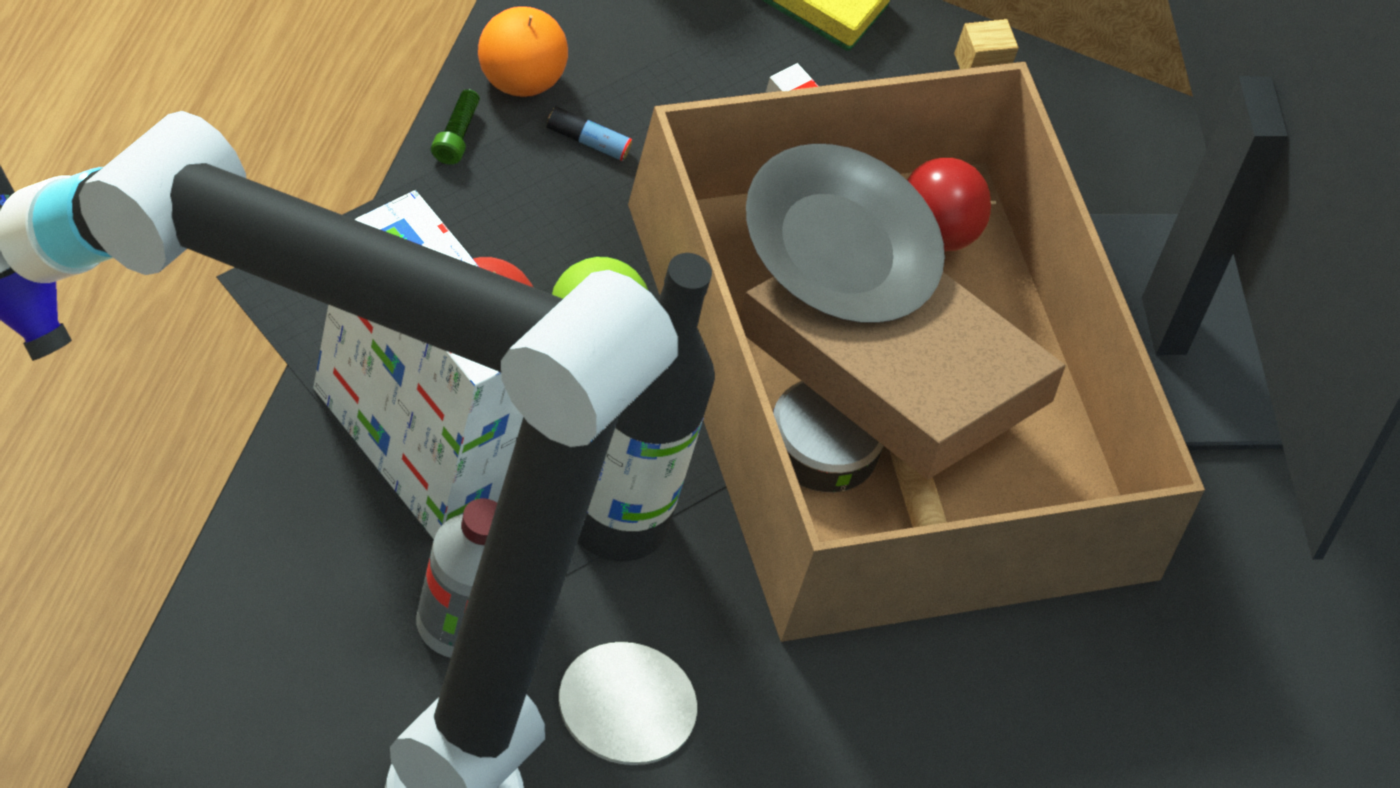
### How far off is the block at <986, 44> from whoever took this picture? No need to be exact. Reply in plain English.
Somewhere near 339 centimetres.

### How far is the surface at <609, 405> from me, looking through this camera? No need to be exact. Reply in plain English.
Looks like 247 centimetres.

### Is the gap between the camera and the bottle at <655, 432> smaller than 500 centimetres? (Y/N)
Y

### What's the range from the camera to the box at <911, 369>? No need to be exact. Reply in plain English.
It's roughly 311 centimetres from the lens.

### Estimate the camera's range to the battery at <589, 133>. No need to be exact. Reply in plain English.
About 329 centimetres.

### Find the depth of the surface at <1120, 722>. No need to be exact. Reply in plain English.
About 309 centimetres.

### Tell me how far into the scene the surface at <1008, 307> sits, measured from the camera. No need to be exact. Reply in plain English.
Its depth is about 328 centimetres.

